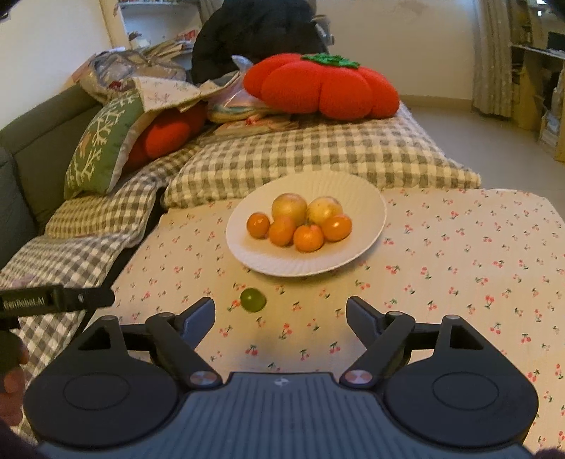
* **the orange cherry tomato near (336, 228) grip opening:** 0.04 m.
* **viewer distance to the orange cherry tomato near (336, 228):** 0.31 m.
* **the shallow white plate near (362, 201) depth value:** 0.35 m.
